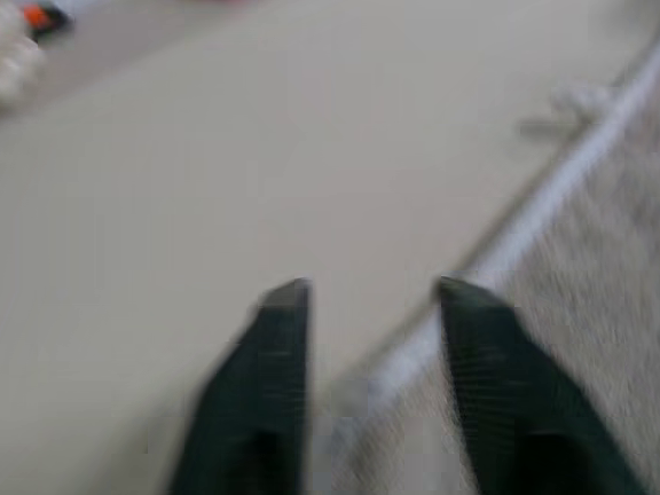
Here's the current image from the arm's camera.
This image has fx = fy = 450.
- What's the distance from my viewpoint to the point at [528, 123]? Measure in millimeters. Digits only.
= 236
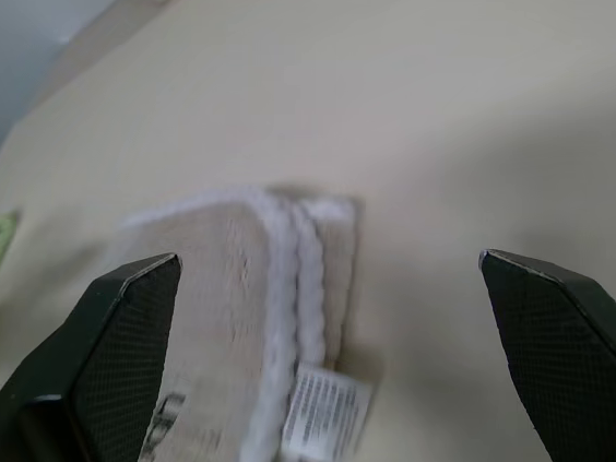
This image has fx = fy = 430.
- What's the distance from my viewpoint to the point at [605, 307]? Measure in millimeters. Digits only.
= 69
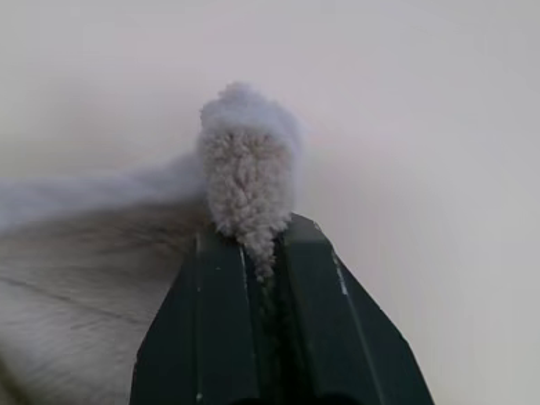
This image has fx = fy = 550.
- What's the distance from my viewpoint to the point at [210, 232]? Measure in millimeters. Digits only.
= 77
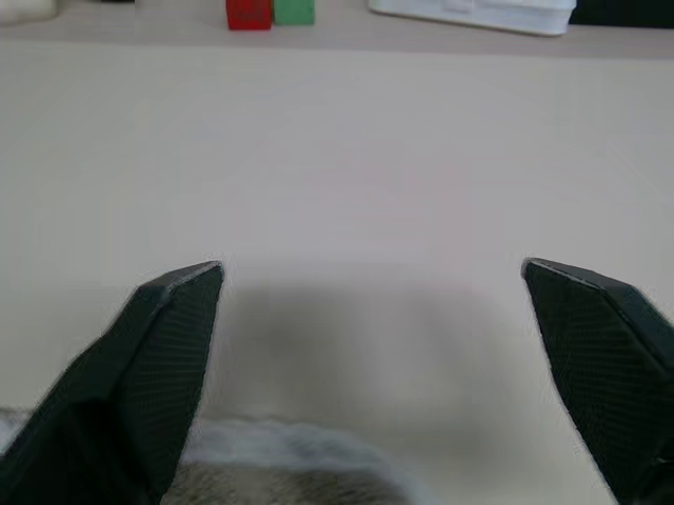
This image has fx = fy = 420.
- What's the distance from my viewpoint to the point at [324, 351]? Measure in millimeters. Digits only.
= 131
